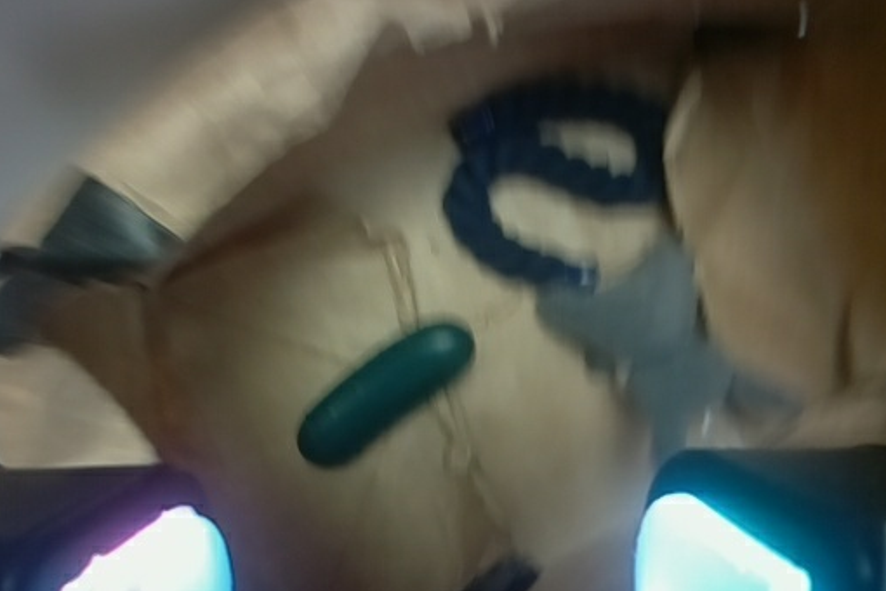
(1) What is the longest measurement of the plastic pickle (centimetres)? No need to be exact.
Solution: approx. 7 cm
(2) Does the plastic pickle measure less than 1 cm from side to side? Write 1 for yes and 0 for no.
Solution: 0
